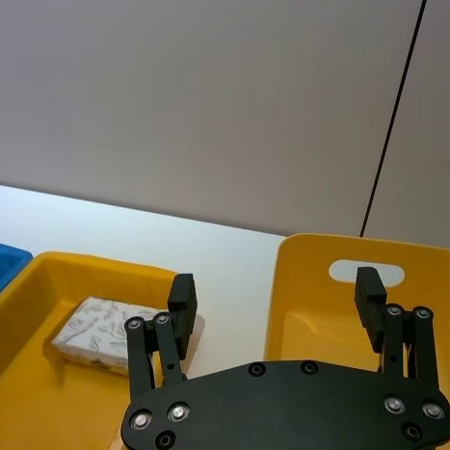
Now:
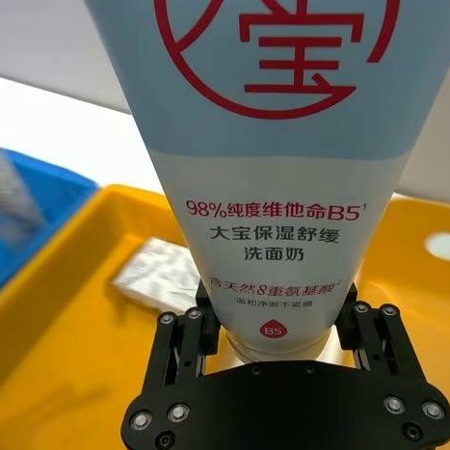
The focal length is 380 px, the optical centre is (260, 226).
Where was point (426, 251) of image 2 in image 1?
[331, 278]
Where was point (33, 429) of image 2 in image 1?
out of view
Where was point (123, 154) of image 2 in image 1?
[52, 230]
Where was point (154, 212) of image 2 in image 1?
[89, 273]
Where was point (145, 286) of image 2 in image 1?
[84, 341]
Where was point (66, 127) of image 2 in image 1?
out of view
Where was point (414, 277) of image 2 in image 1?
[326, 303]
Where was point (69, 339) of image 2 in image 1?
[4, 409]
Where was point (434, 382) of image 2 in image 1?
hidden
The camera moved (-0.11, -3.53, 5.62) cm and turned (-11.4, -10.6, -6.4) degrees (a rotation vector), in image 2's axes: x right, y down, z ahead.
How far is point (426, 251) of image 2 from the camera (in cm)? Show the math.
In image 1: (331, 278)
Lens distortion: small
With the camera's turn undone = (331, 278) rotated by (11.4, 10.6, 6.4) degrees = (404, 215)
Parallax in y = 215 - 251 = -36 px
Pixels from centre = 215 - 226 = -11 px
Depth = (focal length * move down - pixels from centre * move ahead) / parallax = (380 * (-3.53) - (-11) * 5.62) / (-36) = (-1341.4 - (-61.82)) / (-36) = -1279.58 / (-36) = 35.5 cm
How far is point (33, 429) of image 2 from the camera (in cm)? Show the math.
In image 1: out of view, so can't triangulate
Estimated depth ~ 29.7 cm
